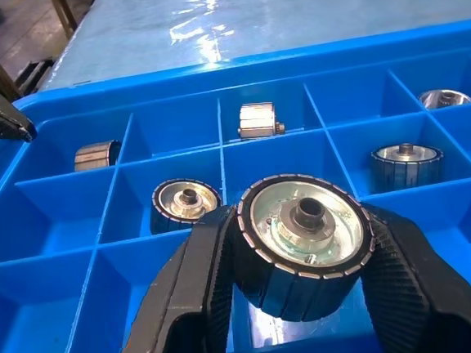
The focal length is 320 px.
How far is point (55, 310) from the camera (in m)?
0.15
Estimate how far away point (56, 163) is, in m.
0.19
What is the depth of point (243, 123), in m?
0.18
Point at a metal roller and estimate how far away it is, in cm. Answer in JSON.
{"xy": [304, 243], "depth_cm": 7.8}
